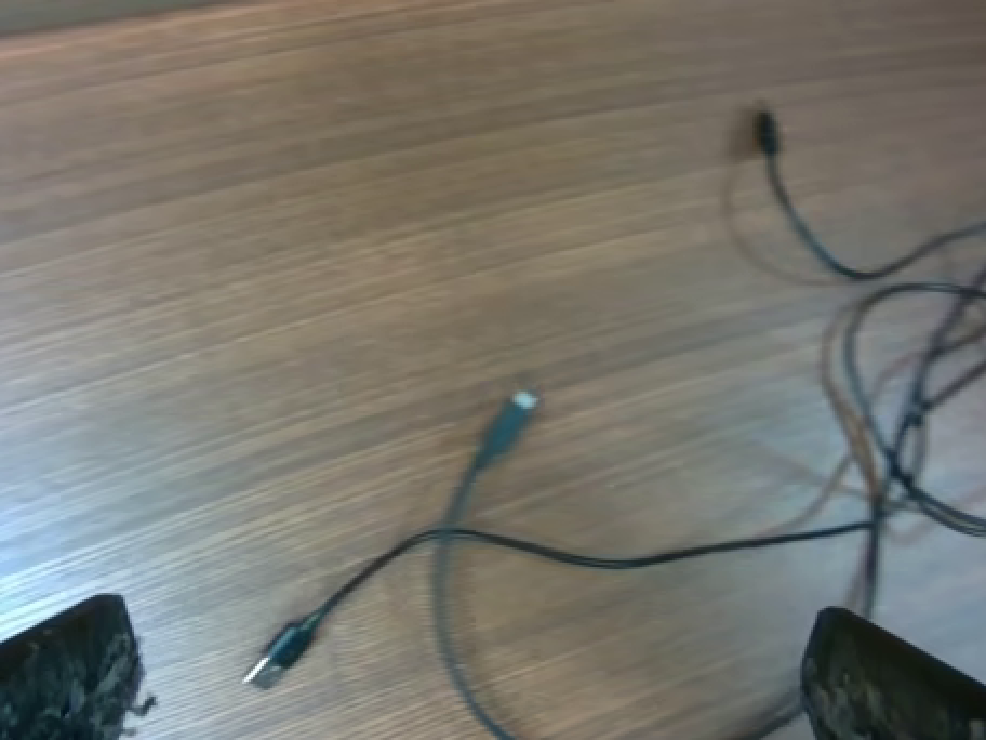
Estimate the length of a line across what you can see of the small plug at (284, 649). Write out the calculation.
Real size ≈ 3.3 cm
Opposite edges: (252, 682), (312, 623)
Size in pixels = sqrt((312 - 252)^2 + (682 - 623)^2) = 84 px
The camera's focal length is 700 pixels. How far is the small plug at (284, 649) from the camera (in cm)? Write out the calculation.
Distance from the camera = focal length * real size / size in pixels = 700 * 3.3 / 84 = 27.5 cm
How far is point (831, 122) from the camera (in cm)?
38.8
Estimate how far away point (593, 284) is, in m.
0.345
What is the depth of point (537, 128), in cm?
35.9
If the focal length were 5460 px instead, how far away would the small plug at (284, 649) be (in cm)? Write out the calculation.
Distance from the camera = focal length * real size / size in pixels = 5460 * 3.3 / 84 = 214.5 cm
